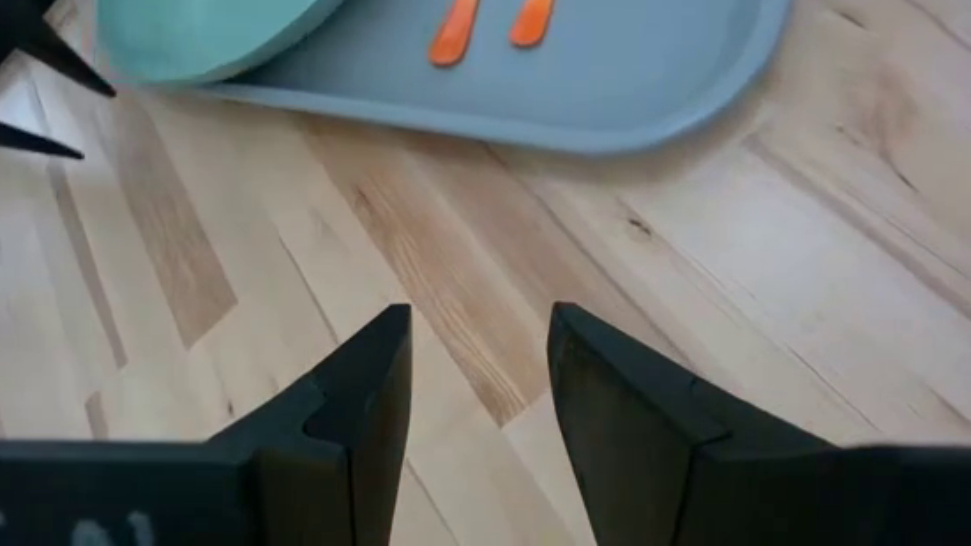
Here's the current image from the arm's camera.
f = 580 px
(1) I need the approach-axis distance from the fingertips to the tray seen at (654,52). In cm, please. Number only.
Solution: 18
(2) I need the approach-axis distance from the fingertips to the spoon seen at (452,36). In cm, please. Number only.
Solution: 24
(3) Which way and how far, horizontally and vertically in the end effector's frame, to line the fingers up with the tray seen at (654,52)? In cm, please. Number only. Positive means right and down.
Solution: [9, -4]
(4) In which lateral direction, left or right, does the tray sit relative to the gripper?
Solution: right
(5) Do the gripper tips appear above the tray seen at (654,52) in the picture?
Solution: no
